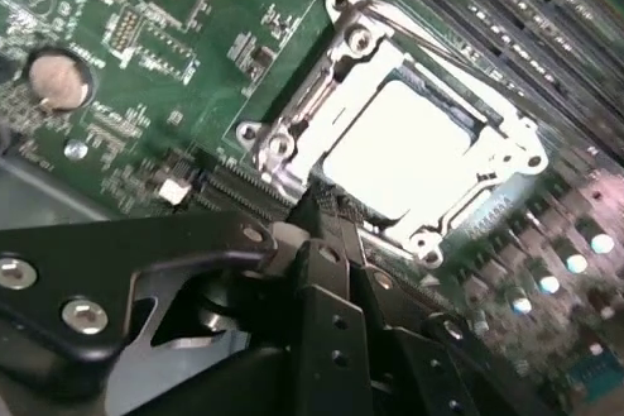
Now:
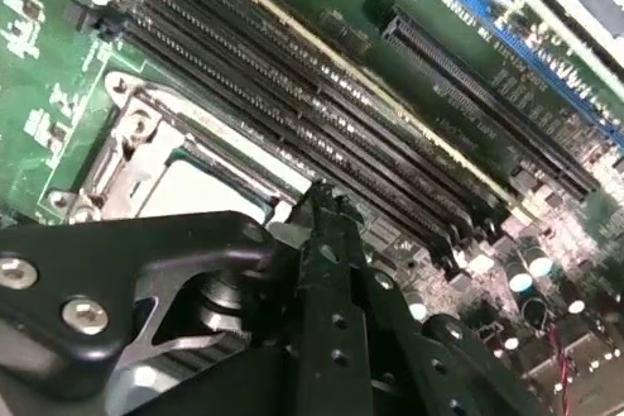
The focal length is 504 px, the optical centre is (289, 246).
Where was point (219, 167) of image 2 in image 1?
[427, 91]
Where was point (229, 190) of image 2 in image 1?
[440, 113]
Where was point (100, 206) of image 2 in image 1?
[297, 136]
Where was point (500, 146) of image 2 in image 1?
out of view
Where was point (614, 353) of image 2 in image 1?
out of view
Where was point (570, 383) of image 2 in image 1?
out of view
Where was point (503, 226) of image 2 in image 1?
out of view
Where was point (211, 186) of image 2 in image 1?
[422, 109]
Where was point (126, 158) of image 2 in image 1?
[338, 80]
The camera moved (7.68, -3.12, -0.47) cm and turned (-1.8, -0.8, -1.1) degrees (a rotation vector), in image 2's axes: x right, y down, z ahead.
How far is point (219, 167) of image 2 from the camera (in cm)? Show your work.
Match in image 1: (427, 91)
Lens distortion: small
Corrected for the turn = (427, 91) rotated by (1.8, 0.8, 1.1) degrees = (439, 76)
Shift in x = 439 - 219 = 220 px
Pixels from centre = 439 - 289 = 150 px
Depth = (focal length · move right - pixels from centre · move ahead) / shift = (504 · 7.68 - 150 · (-0.47)) / 220 = (3870.72 - (-70.5)) / 220 = 3941.22 / 220 = 17.9 cm
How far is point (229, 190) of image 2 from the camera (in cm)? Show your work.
Match in image 1: (440, 113)
Lens distortion: small
Corrected for the turn = (440, 113) rotated by (1.8, 0.8, 1.1) degrees = (452, 98)
Shift in x = 452 - 229 = 223 px
Pixels from centre = 452 - 289 = 163 px
Depth = (focal length · move right - pixels from centre · move ahead) / shift = (504 · 7.68 - 163 · (-0.47)) / 223 = (3870.72 - (-76.61)) / 223 = 3947.33 / 223 = 17.7 cm
